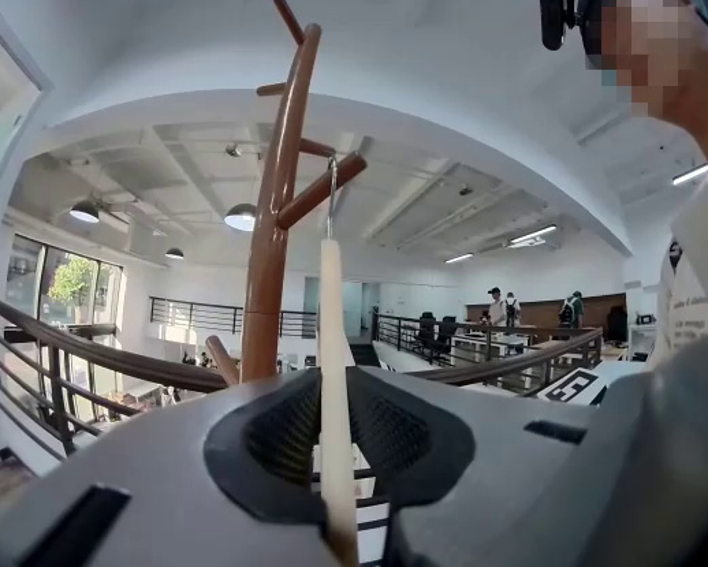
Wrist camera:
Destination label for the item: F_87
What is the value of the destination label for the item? F_87
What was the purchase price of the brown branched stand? The photo cannot show its price.
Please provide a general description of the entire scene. The photo shows the upper level of a bright, white-walled interior with dark railings, hanging lamps and large windows on the left. In the foreground, a gripper with dark textured pads is positioned around a pale, narrow object suspended by a metal hook from a brown branched stand. Several people and some desks are visible in the background on the right.
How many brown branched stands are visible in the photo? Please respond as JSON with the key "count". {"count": 1}
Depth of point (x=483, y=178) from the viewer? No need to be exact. 3.0 m
